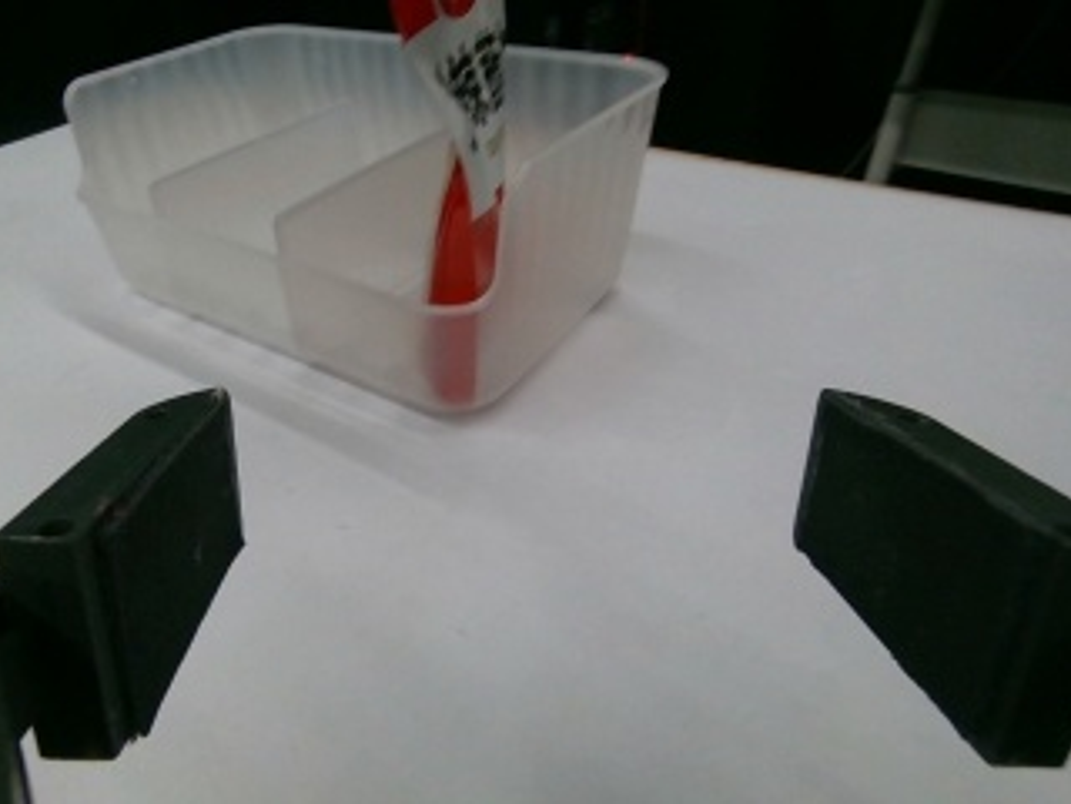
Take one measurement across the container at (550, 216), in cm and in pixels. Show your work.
Actual size ~ 25.2 cm
Edge pixels: (120, 65), (619, 270)
Size in the image = sqrt((619 - 120)**2 + (270 - 65)**2) = 539 px
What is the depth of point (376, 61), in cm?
35.9
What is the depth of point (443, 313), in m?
0.227
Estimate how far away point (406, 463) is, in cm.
25.5
